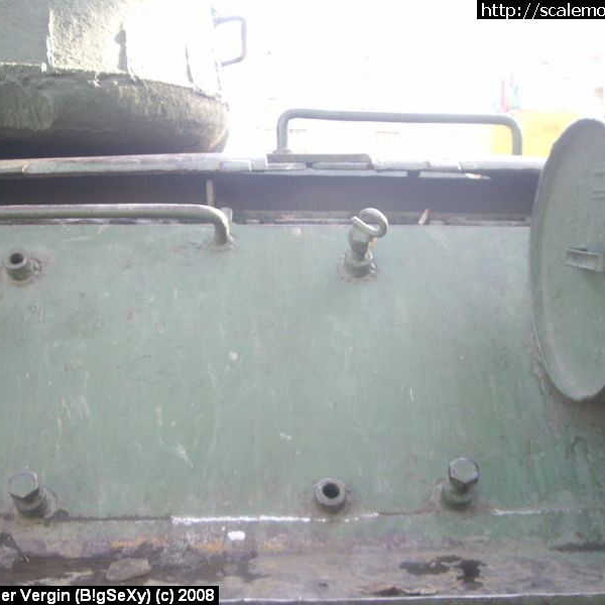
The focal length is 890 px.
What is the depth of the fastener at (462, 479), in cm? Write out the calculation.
Endpoints: (466, 457), (453, 508)
Real size ≈ 7.0 cm
Apparent size = √((466 - 453)² + (508 - 457)²) = 53 px
Distance = focal length · real size / apparent size = 890 · 7.0 / 53 = 117.5 cm
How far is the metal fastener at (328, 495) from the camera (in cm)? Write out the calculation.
Endpoints: (330, 478), (330, 513)
Real size ≈ 4.7 cm
Apparent size = 513 - 478 = 35 px
Distance = focal length · real size / apparent size = 890 · 4.7 / 35 = 119.5 cm
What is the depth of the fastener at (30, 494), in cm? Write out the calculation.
Endpoints: (18, 472), (38, 517)
Real size ≈ 6.6 cm
Apparent size = √((38 - 18)² + (517 - 472)²) = 49 px
Distance = focal length · real size / apparent size = 890 · 6.6 / 49 = 119.9 cm
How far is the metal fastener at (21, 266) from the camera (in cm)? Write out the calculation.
Endpoints: (4, 266), (35, 266)
Real size ≈ 5.3 cm
Apparent size = 35 - 4 = 31 px
Distance = focal length · real size / apparent size = 890 · 5.3 / 31 = 152.2 cm
